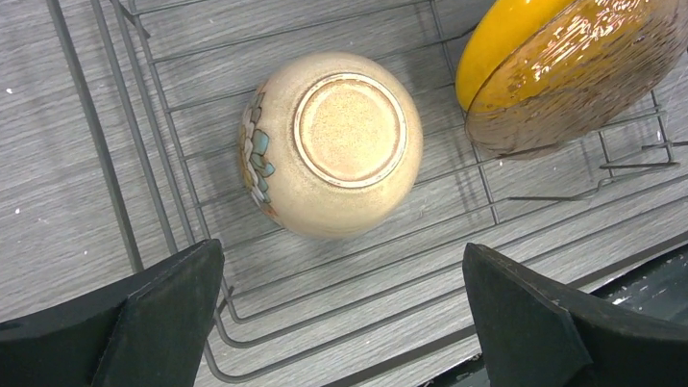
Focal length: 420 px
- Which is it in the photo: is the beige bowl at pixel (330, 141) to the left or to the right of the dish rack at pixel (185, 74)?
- right
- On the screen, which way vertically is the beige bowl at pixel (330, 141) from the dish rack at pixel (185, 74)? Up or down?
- down
